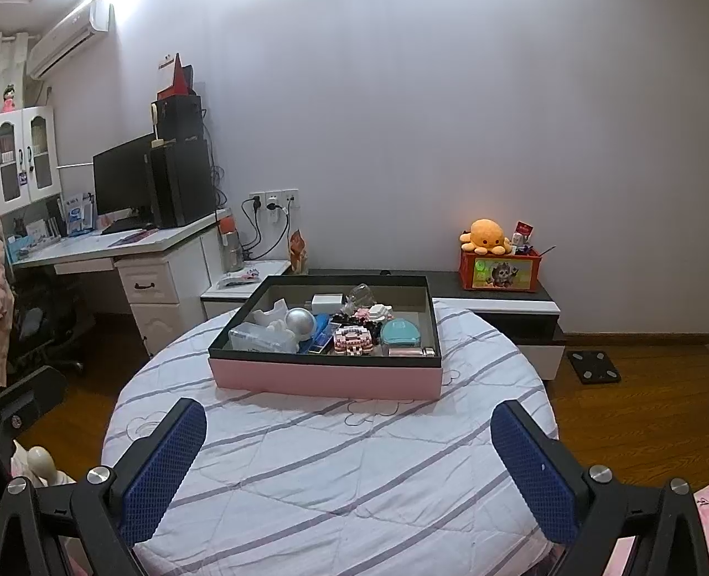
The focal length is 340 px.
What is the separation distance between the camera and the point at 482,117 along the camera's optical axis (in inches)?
49.48

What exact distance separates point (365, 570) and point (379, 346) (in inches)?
12.22

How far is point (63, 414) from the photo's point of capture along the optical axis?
119.5 cm

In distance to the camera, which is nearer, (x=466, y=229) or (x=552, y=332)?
(x=552, y=332)

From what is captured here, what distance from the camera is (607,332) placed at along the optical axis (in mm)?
1520

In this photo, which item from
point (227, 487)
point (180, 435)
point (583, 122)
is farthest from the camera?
point (583, 122)

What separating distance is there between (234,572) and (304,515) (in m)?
0.081

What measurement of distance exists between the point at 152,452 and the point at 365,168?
4.828 feet

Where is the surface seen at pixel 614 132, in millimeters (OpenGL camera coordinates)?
(1222, 751, -1136)

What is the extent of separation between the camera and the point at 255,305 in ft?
1.758

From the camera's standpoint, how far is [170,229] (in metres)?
1.279

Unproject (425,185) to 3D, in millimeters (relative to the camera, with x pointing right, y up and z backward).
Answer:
(307, 446, -1418)

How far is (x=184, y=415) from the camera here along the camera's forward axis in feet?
0.295

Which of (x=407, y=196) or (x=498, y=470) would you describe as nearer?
(x=498, y=470)

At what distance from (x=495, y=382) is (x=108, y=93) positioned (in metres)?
2.320

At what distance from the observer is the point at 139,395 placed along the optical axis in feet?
1.243

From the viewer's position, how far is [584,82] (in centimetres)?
107.9

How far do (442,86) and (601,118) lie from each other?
0.780 metres

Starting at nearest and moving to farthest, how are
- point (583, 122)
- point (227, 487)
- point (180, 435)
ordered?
point (180, 435) < point (227, 487) < point (583, 122)

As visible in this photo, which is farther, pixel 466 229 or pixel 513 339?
pixel 466 229

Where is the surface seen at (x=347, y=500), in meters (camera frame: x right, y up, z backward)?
(-0.005, -0.184, -0.255)

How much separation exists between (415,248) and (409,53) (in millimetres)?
888

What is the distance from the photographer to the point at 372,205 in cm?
148.8
